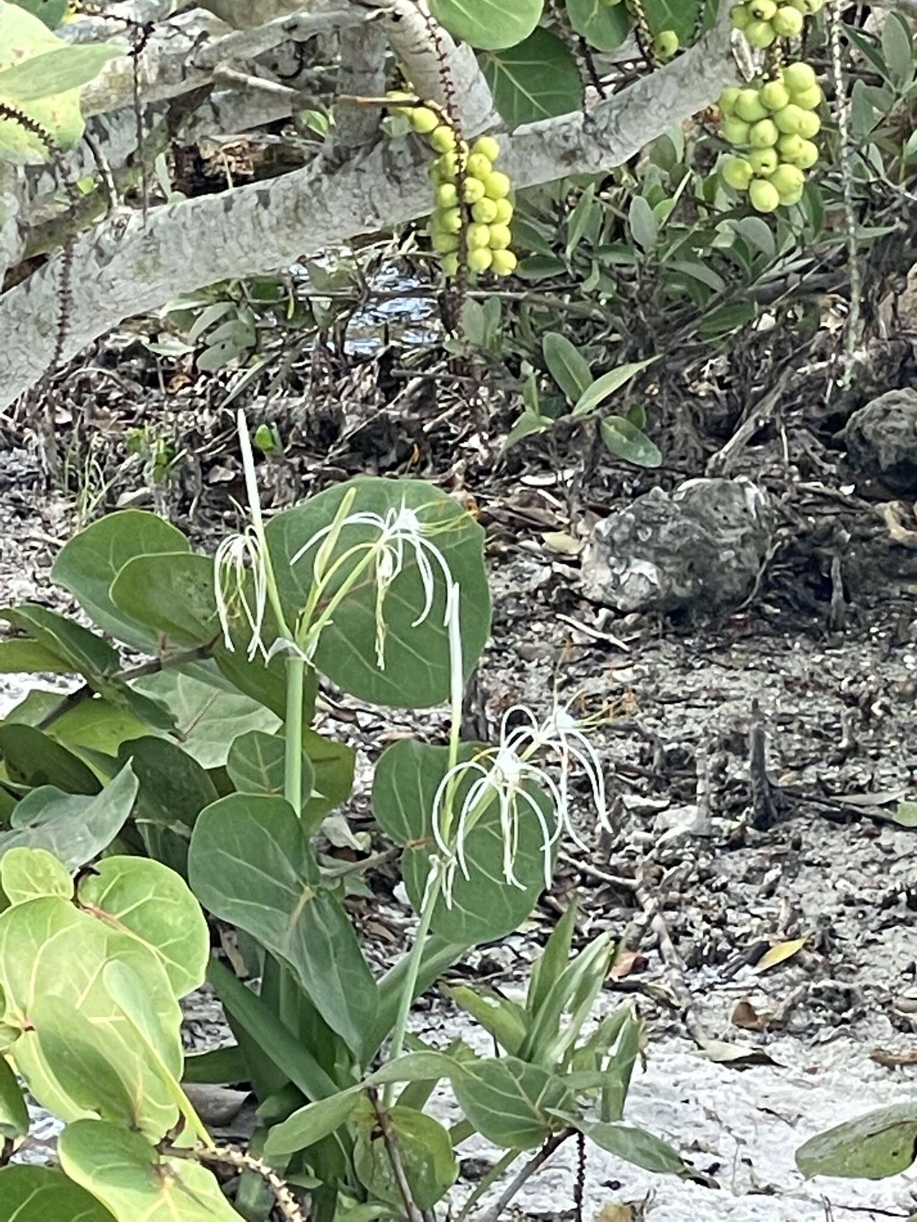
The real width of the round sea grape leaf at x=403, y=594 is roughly 0.20 metres.
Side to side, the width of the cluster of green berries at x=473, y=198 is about 0.07 metres.
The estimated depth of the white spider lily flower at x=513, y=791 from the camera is 1.79 metres.
